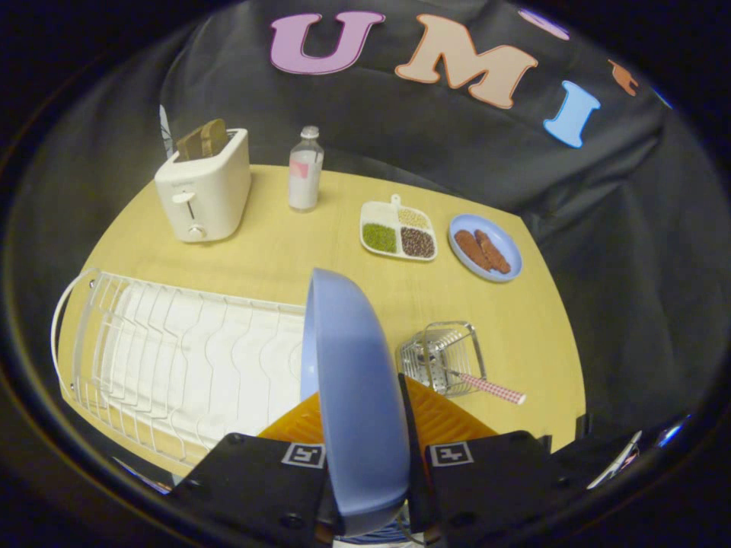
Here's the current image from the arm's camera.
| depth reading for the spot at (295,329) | 13.4 inches. |
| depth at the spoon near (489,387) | 8.3 inches. |
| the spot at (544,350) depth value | 16.2 inches. |
